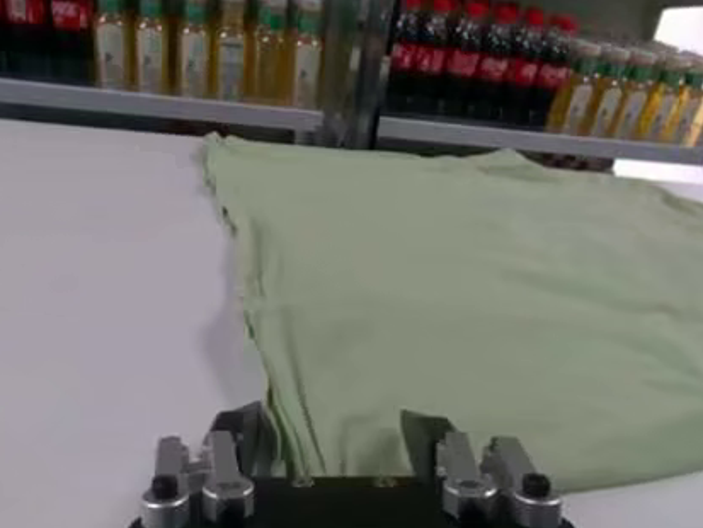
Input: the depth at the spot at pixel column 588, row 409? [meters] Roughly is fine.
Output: 0.29 meters
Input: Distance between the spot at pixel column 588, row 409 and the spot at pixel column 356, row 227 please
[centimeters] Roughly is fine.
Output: 22 centimeters
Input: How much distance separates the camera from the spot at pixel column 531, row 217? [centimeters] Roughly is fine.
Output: 54 centimeters
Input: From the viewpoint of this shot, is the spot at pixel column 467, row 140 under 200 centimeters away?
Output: yes
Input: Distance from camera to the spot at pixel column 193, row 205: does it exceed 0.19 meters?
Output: yes
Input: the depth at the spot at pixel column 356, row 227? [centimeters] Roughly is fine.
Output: 45 centimeters
